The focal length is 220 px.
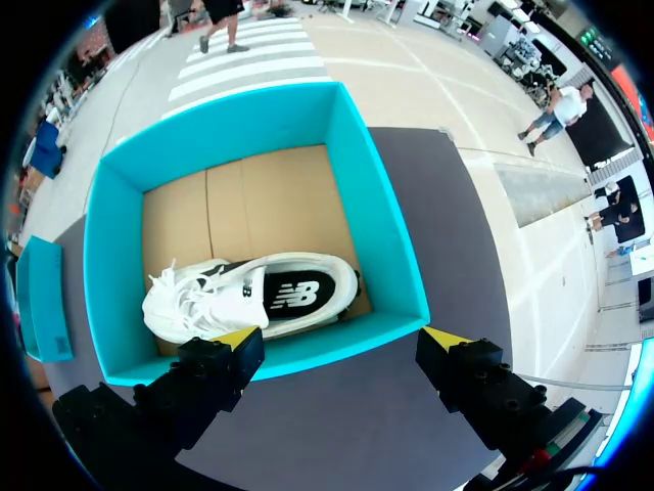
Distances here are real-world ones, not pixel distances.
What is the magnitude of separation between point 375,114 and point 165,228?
160.9 cm

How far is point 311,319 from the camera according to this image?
0.649 ft

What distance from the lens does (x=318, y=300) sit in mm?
242

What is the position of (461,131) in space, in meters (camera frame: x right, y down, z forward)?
(1.124, -1.127, 1.559)

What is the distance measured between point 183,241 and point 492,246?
1.916 ft

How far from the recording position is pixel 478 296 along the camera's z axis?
1.153ft

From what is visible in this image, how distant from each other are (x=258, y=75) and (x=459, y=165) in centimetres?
51.6

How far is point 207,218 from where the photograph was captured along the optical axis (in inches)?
11.10

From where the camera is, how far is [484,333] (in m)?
0.339

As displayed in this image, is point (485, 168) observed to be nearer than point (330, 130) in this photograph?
No

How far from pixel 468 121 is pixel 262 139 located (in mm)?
2296

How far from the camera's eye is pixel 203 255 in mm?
272

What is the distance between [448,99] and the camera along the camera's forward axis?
1654mm

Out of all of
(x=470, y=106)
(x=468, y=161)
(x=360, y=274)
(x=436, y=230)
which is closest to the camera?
(x=360, y=274)

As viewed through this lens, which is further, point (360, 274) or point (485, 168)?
point (485, 168)

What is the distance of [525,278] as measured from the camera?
1364 millimetres

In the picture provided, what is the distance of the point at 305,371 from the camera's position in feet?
0.892

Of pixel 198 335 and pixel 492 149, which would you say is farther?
pixel 492 149

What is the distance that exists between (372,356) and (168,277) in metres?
0.296

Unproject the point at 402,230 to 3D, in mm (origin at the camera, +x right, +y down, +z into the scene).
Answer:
(55, -19, 188)

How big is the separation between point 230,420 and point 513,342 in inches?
76.14

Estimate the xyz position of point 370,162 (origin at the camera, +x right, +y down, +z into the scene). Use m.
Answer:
(0.030, -0.092, 0.206)

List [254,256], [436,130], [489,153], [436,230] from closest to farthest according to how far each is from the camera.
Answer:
[254,256] → [436,230] → [436,130] → [489,153]
